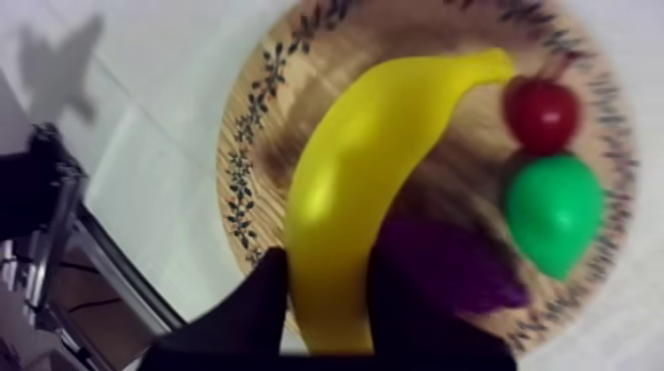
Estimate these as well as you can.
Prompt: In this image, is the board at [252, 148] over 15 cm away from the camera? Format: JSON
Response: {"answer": true}

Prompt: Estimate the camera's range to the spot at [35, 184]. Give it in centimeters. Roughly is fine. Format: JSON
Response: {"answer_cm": 30}

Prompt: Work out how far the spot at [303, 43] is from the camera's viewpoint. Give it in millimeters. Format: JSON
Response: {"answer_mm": 250}

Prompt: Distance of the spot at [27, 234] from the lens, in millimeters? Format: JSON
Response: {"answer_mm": 313}

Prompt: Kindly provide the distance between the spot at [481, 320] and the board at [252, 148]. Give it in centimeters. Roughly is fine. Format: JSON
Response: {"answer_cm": 21}

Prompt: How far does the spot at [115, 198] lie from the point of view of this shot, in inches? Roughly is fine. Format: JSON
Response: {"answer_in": 13}

